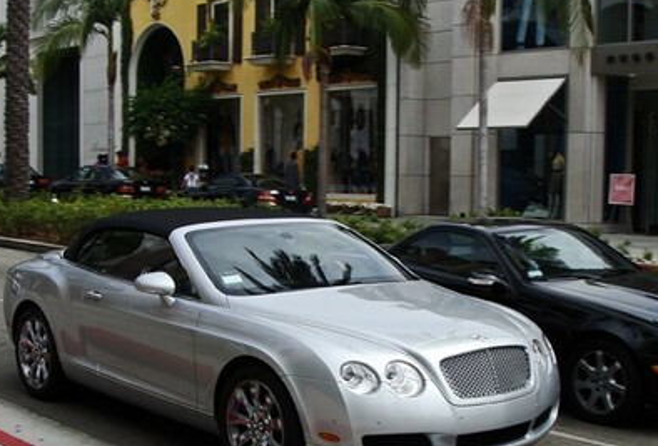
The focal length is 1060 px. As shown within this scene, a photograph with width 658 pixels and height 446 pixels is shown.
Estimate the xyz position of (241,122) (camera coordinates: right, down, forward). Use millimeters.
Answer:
(-3137, -3574, 38093)

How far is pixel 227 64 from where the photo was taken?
3811cm

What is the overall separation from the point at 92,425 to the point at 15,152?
17.9 meters

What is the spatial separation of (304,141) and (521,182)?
8910 millimetres

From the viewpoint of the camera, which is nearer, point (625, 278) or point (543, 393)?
point (543, 393)

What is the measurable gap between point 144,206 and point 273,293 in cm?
1557

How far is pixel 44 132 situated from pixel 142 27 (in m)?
10.3

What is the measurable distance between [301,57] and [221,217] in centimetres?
2816

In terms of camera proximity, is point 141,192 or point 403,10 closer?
point 403,10

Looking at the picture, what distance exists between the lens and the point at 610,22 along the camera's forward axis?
27.0 meters

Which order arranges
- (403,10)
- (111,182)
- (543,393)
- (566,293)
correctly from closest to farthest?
1. (543,393)
2. (566,293)
3. (403,10)
4. (111,182)

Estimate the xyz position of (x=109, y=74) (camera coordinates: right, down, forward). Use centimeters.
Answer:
(-794, -537, 3846)

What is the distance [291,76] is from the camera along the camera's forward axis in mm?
35964

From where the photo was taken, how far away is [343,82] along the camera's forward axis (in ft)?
113

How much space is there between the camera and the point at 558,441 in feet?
24.0

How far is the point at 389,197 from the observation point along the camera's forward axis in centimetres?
3268

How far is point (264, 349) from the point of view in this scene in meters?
6.04

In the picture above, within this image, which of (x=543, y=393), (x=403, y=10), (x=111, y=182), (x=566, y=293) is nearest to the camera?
(x=543, y=393)

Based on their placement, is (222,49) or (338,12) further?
(222,49)

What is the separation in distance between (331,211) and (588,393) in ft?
78.5

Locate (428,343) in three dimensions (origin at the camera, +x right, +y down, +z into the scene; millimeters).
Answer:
(556, 674, 5950)

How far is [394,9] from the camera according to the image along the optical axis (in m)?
25.0

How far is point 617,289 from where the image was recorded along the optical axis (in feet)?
27.3
